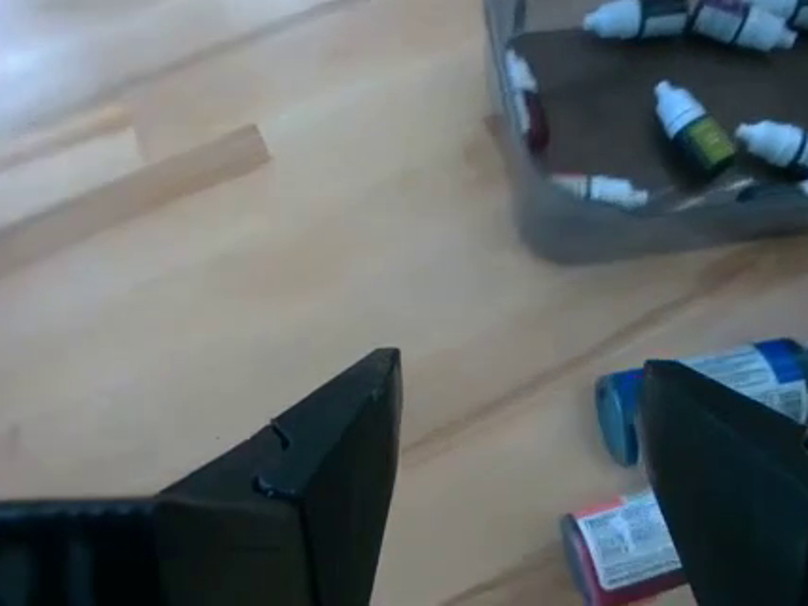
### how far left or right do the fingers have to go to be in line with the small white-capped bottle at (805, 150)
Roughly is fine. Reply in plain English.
Measured sideways from the fingers, the position of the small white-capped bottle at (805, 150) is 13 cm to the right.

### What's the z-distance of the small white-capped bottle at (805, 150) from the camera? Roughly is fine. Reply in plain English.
In camera coordinates, the small white-capped bottle at (805, 150) has a depth of 26 cm.

